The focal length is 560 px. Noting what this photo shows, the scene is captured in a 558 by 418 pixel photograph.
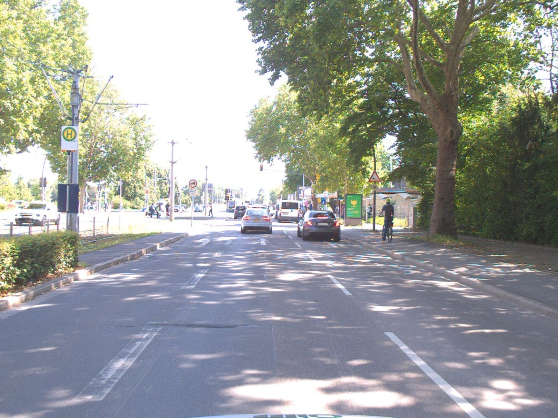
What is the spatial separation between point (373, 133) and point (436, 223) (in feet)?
44.7

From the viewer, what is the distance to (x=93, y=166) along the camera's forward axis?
75.9 meters

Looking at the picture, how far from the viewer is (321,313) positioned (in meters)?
8.43

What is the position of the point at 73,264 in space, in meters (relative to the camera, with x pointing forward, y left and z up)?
(13.03, 4.79, -1.23)

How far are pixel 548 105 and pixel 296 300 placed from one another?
16933mm

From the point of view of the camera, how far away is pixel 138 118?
76349mm

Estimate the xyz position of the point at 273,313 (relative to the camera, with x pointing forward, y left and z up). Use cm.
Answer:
(824, 9, -146)

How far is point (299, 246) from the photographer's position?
2285cm

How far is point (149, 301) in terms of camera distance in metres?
9.19

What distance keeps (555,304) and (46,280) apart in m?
9.28

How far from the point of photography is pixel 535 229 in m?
21.9

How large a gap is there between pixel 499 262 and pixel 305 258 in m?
5.62

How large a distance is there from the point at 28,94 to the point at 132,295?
35560mm

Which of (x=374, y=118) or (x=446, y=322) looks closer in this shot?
(x=446, y=322)

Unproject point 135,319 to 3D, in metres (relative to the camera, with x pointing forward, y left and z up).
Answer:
(7.72, 1.98, -1.46)

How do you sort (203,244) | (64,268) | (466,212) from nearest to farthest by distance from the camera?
(64,268), (203,244), (466,212)

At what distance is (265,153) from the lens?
66.2m

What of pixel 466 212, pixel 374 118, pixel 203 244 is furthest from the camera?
pixel 374 118

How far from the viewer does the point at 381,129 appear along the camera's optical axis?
118 feet

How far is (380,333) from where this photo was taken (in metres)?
7.15

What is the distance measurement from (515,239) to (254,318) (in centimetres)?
1941

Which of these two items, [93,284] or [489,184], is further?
[489,184]

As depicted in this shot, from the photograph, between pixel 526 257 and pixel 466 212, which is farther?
pixel 466 212
